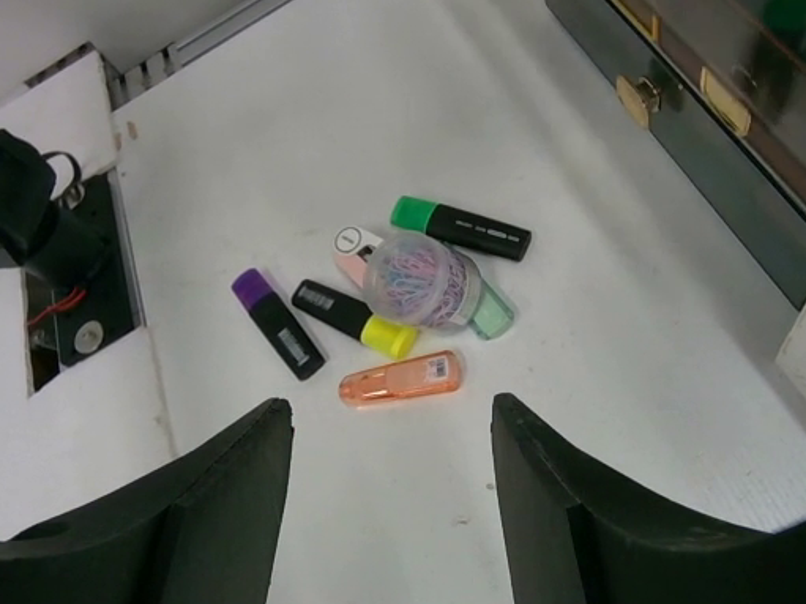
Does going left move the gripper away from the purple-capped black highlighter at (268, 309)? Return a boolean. False
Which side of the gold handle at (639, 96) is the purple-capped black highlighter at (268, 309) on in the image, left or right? left
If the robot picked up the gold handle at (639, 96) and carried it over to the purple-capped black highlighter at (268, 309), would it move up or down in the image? down
